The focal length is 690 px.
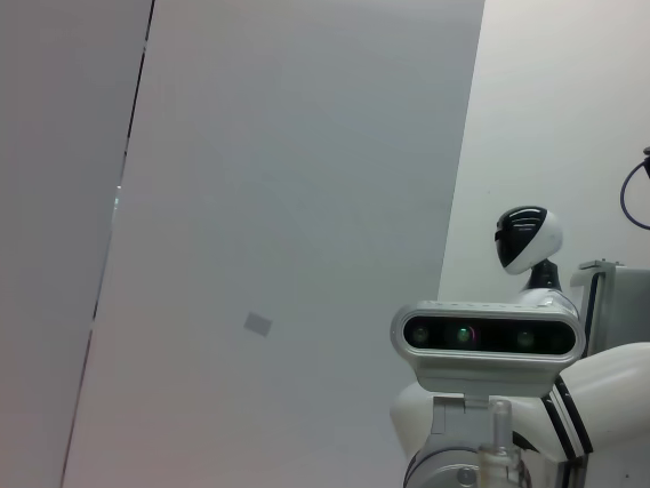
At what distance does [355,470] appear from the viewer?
798 millimetres

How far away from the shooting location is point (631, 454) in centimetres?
192.6

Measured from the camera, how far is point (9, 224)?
0.65m

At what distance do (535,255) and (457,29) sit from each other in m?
1.35

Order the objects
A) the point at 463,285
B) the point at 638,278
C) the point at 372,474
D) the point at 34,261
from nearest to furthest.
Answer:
the point at 34,261, the point at 372,474, the point at 638,278, the point at 463,285

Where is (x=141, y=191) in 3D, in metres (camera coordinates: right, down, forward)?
(-0.221, -0.063, 0.839)

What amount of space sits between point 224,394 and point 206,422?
38 millimetres

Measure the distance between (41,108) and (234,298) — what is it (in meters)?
0.30

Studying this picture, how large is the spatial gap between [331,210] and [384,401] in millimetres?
230

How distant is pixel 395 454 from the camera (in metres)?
0.80

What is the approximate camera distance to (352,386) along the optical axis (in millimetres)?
804

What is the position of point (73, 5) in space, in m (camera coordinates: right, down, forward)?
(-0.247, -0.235, 0.694)

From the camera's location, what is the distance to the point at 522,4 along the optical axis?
9.843 feet

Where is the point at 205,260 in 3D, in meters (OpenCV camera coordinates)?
(-0.143, 0.019, 0.829)

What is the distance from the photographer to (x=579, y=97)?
293.3 centimetres

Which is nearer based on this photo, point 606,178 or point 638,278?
point 638,278

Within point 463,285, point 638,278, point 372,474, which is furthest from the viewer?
point 463,285

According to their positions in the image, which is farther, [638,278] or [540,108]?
[540,108]

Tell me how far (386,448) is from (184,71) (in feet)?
1.66

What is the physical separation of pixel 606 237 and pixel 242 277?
2.38 m

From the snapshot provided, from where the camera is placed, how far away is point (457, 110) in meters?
0.81

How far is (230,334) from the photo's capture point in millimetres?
820

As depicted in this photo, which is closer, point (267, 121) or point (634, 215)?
point (267, 121)
